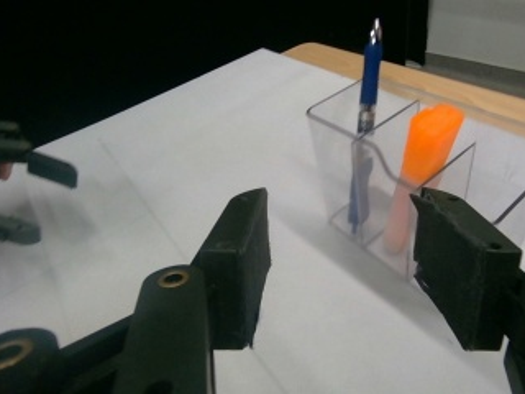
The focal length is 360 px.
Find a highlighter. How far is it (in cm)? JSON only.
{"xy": [435, 122], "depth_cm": 18.6}
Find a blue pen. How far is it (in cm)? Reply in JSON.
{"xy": [358, 209], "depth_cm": 23.9}
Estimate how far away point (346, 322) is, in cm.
22.4
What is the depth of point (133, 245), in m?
0.307
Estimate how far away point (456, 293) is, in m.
0.079
